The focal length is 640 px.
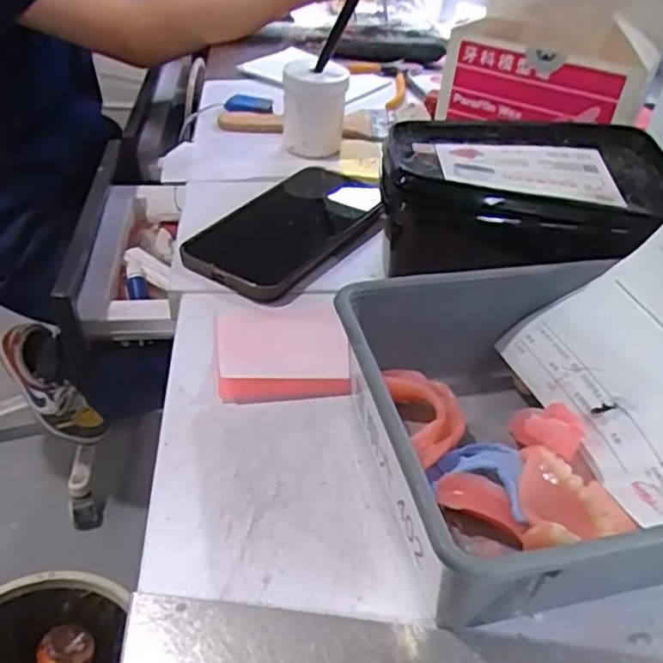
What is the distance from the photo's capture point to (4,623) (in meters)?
0.798

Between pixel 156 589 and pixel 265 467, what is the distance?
7.3cm

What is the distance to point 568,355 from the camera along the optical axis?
316mm

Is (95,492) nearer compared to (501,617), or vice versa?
(501,617)

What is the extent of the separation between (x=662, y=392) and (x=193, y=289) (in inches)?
10.59

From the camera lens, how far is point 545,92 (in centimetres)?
51.2

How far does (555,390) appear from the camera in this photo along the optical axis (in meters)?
0.313

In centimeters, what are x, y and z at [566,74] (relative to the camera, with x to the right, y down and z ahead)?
(18.4, -20.1, 50.0)

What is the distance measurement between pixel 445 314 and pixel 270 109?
381 mm

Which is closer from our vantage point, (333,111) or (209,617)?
(209,617)

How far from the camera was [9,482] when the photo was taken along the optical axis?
124.9 cm

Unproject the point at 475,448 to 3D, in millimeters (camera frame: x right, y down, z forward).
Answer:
(68, 56, 303)

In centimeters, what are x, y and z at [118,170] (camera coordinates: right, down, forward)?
(-25.9, -19.5, 77.4)

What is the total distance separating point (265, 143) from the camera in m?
0.587

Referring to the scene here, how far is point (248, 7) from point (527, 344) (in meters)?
0.707

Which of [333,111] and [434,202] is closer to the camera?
[434,202]

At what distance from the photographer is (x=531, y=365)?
1.068 ft

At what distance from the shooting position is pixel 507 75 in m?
0.516

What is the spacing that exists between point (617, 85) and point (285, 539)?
429mm

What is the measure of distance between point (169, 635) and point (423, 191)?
0.259 metres

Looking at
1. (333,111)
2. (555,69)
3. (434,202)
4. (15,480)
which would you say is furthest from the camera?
(15,480)

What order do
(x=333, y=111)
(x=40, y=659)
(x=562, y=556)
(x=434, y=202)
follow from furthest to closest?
(x=40, y=659), (x=333, y=111), (x=434, y=202), (x=562, y=556)

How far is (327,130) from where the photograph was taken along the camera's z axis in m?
0.562
